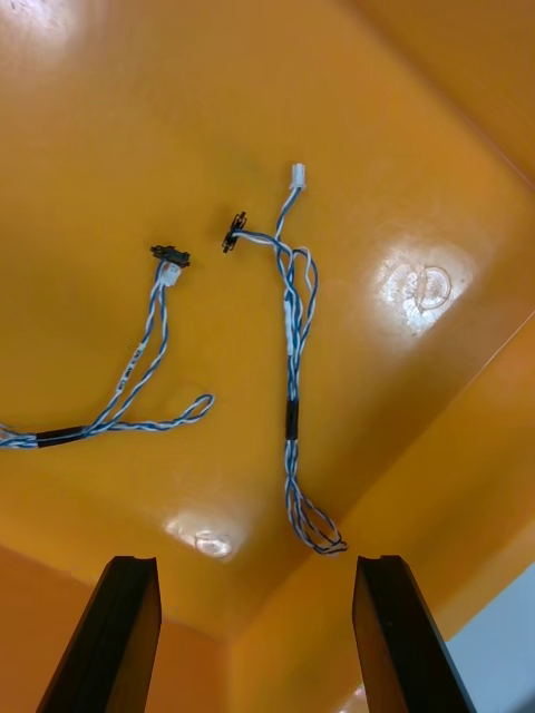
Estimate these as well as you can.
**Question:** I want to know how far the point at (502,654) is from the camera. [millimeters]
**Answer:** about 269 mm

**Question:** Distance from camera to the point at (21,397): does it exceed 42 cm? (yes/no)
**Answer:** no

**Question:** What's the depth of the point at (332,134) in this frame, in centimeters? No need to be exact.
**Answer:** about 16 cm

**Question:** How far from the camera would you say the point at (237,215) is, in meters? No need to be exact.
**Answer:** about 0.16 m

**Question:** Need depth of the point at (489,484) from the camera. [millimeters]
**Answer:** about 164 mm

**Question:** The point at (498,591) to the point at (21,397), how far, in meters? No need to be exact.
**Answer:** about 0.19 m

